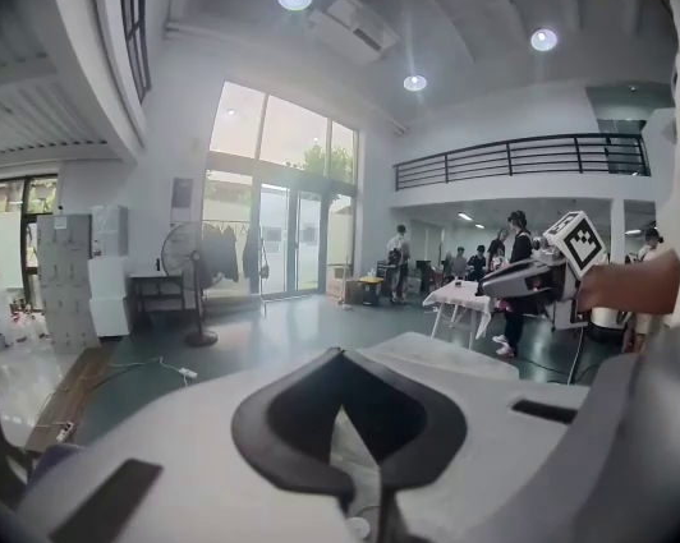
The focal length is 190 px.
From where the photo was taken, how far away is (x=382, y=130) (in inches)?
190.74

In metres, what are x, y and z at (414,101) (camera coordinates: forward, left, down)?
(3.777, -1.984, -4.432)

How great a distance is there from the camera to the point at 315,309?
3590 mm

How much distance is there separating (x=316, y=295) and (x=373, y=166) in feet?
12.376

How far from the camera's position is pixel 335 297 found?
432.5cm

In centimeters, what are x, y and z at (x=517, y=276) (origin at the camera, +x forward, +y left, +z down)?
(21.3, -24.6, 1.1)

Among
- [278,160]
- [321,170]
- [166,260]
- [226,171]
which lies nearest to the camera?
[166,260]

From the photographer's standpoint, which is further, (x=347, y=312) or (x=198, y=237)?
(x=347, y=312)

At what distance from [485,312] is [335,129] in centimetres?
504.9

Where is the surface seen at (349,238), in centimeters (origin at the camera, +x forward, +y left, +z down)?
(495.5, -25.0, -86.9)

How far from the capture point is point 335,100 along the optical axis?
3776 millimetres

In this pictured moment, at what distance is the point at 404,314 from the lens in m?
3.532

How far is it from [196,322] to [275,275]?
175.4cm

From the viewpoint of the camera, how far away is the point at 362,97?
3.590m

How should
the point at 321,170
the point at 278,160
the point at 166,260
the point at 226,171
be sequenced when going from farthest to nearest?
the point at 321,170 → the point at 278,160 → the point at 226,171 → the point at 166,260

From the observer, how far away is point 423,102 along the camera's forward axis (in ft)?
12.319

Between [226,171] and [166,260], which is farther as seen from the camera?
[226,171]

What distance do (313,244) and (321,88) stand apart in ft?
12.417

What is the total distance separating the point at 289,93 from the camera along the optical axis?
3160 millimetres

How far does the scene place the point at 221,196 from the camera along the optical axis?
9.435ft

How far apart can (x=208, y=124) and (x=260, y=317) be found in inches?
133.46

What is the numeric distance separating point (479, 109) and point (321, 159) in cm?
417.6
